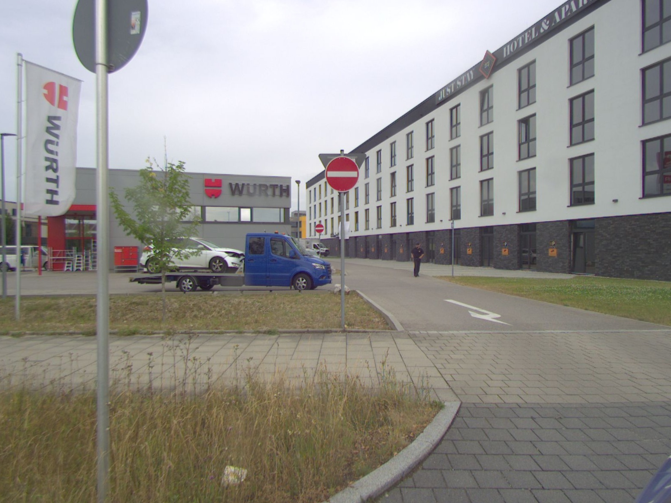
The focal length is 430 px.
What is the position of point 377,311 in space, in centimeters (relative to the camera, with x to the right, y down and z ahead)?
(89, 122, 899)

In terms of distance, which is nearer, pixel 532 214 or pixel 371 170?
pixel 532 214

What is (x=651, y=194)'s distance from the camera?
61.5ft

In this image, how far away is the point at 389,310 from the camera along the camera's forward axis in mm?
9218

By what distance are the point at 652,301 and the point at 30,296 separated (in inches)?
798

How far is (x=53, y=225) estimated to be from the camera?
3136cm

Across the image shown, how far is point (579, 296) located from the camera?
1158 centimetres

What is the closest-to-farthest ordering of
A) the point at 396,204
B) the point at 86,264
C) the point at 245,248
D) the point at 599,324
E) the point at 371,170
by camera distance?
1. the point at 599,324
2. the point at 245,248
3. the point at 86,264
4. the point at 396,204
5. the point at 371,170

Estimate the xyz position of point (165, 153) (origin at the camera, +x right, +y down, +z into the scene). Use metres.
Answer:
(-4.71, -2.61, 11.83)

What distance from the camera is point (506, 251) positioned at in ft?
92.4

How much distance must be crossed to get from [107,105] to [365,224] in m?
52.5

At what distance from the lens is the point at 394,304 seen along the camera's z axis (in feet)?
34.8

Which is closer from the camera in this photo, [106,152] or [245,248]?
[106,152]

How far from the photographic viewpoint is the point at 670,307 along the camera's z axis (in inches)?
356

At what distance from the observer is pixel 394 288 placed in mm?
16346

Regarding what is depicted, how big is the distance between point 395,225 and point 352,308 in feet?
119

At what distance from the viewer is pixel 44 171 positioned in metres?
11.7

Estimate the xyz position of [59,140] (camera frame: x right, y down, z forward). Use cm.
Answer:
(-784, -302, 1216)

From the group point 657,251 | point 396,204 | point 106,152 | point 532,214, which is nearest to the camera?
point 106,152

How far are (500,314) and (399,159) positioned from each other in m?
37.5

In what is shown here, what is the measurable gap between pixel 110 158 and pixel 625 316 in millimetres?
8925

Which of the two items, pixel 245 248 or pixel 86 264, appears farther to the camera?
pixel 86 264

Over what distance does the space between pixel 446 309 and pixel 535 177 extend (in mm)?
20352
